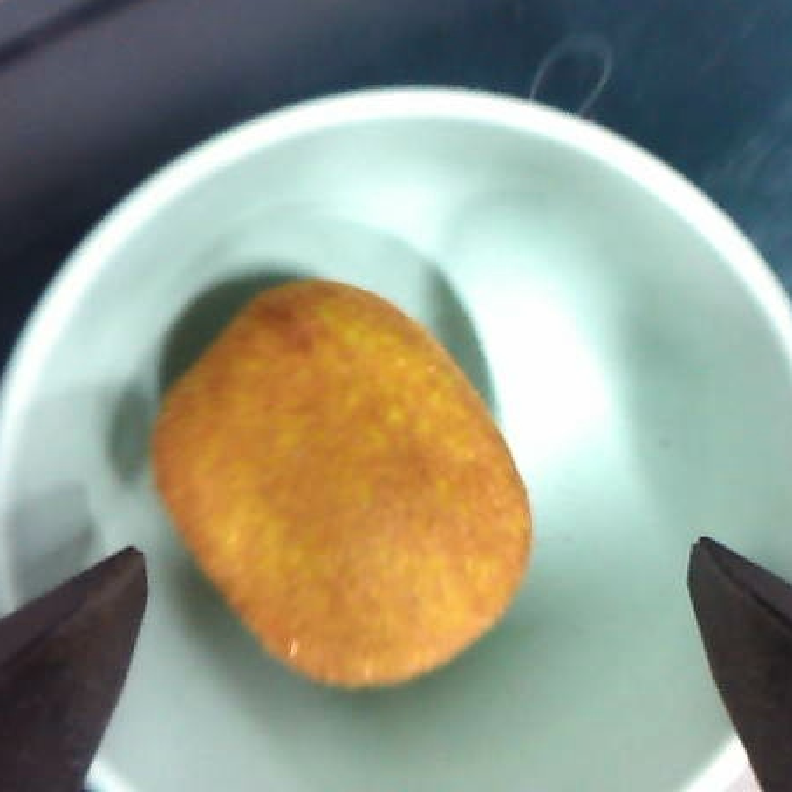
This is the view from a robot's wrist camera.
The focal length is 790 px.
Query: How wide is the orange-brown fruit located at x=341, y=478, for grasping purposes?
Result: Maybe 5.5 cm.
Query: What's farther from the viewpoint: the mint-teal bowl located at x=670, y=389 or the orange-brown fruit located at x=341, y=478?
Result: The mint-teal bowl lies farther out.
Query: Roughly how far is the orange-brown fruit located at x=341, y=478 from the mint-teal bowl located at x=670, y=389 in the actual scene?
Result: Roughly 7.3 cm in a straight line.
